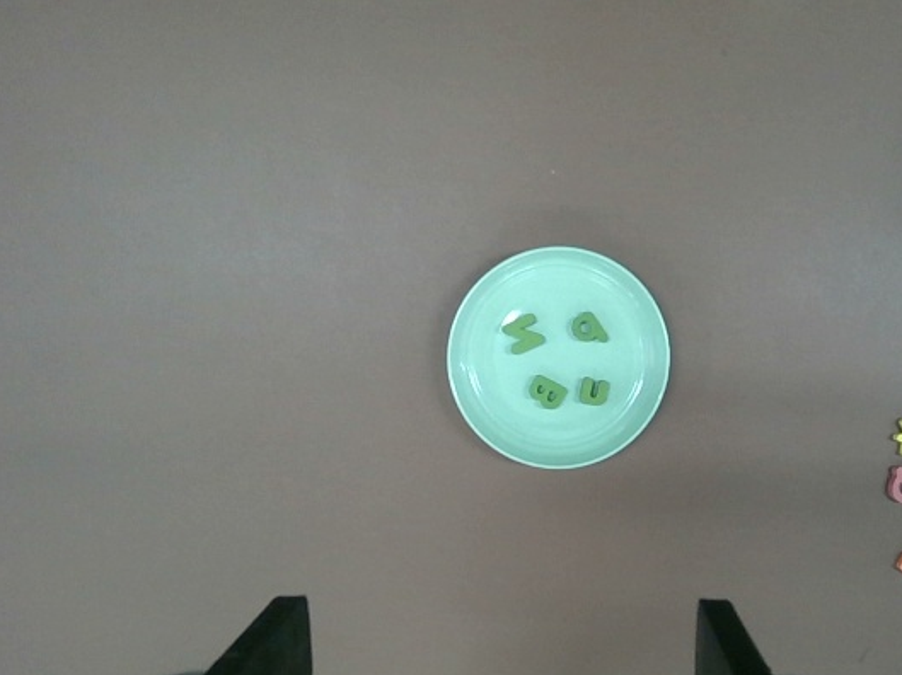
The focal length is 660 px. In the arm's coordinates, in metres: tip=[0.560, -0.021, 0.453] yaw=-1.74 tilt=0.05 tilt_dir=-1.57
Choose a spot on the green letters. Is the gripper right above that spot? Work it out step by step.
Green letters: pixel (546, 391)
Where the gripper would land: (511, 416)
Gap right in the image ≈ 0.033 m
Gap up in the image ≈ 0.023 m
Image right, in the arm's axes = (cos(yaw), sin(yaw)) = (cos(-1.74), sin(-1.74)) = (-0.168, -0.986)
Image up, in the arm's axes = (-sin(yaw), cos(yaw)) = (0.986, -0.168)
Move = gap right * image right + gap up * image up = 0.033 * (-0.168, -0.986) + 0.023 * (0.986, -0.168) = (0.017, -0.036) m
Goal = tip + move = (0.560, -0.021) + (0.017, -0.036) = (0.577, -0.057) m
Length of the move = sqrt(0.017^2 + (-0.036)^2) = 0.040 m
Lined up (within 0.02 m)? 0.040 >= 0.02, so no
